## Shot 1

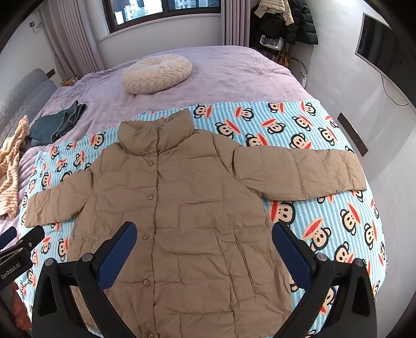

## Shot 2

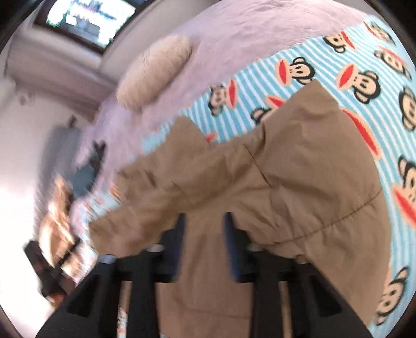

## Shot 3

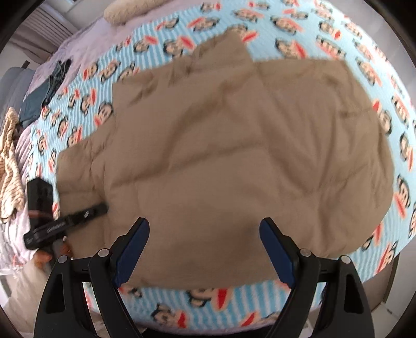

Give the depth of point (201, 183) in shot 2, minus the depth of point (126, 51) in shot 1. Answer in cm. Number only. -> -100
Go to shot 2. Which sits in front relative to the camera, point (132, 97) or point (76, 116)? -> point (132, 97)
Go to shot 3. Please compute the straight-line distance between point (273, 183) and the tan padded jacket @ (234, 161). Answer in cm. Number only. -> 5
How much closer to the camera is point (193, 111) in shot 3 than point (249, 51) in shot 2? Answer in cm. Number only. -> 8
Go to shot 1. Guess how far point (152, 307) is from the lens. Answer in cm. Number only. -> 24
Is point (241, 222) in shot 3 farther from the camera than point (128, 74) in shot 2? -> No
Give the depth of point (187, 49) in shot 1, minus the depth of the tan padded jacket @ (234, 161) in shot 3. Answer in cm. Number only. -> 80
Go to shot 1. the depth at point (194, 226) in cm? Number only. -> 34
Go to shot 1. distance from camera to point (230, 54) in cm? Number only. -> 85
